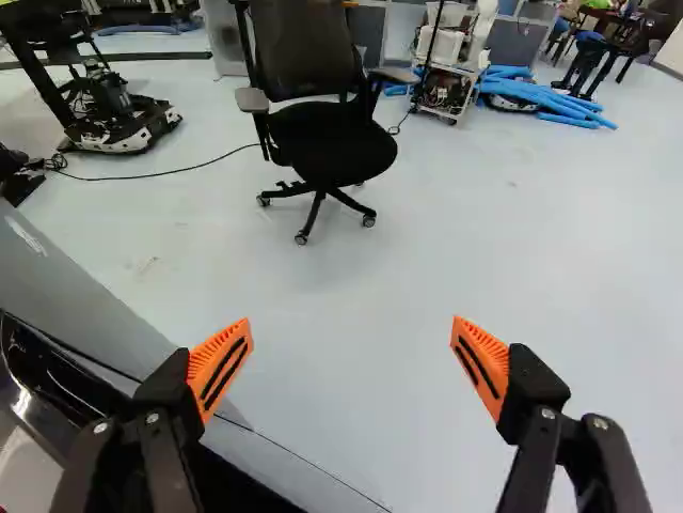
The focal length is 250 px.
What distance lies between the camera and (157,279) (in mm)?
1134

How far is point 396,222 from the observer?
147.3cm

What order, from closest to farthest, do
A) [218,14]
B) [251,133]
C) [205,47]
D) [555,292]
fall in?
[555,292] → [251,133] → [218,14] → [205,47]

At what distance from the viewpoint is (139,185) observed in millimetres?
1526

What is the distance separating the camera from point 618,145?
2384mm

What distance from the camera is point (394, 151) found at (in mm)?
1092

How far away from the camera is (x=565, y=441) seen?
3.98 inches

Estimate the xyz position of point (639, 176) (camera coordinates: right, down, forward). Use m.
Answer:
(2.400, -0.768, 2.040)

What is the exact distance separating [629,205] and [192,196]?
9.587 ft

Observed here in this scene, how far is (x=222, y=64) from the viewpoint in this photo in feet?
8.796

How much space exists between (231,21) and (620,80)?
18.583 feet

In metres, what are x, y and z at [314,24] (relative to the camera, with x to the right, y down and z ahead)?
(-0.146, -0.952, 0.971)

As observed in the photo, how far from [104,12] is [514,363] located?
664.5 centimetres

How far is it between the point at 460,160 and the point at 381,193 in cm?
81.1

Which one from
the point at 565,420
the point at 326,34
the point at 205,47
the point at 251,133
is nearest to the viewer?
the point at 565,420

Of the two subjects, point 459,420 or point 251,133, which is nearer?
point 459,420

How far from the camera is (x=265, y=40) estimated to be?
93.7 centimetres

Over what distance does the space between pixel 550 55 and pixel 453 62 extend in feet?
13.806

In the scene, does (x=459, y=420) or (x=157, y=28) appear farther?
(x=157, y=28)

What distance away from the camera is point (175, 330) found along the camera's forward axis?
99.8cm

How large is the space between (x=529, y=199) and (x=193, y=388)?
2106mm

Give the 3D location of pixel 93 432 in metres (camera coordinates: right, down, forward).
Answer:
(-0.101, 0.064, 0.095)
